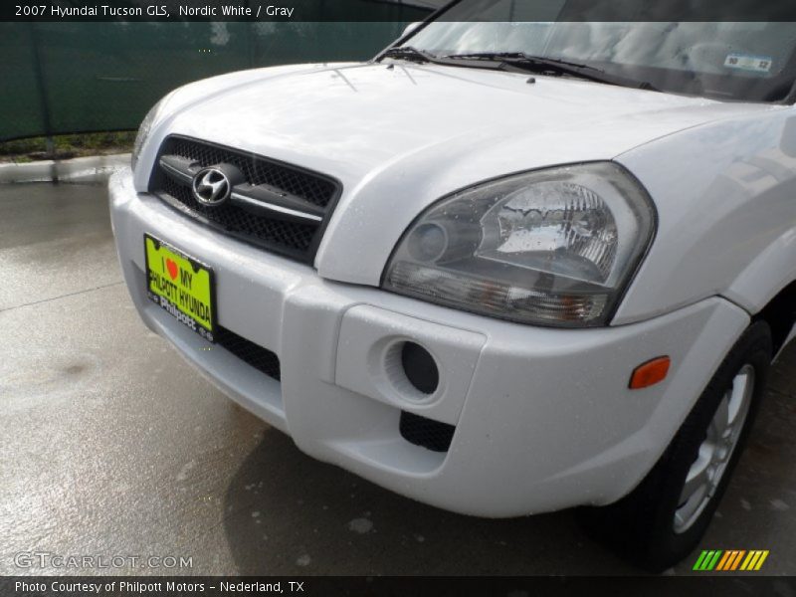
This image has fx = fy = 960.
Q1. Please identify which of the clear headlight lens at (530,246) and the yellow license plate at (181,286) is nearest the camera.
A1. The clear headlight lens

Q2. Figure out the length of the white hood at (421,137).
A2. 122 centimetres

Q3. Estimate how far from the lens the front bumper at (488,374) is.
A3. 159 centimetres

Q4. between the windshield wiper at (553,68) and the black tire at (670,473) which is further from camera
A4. The windshield wiper

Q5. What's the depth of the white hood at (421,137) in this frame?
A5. 185 centimetres

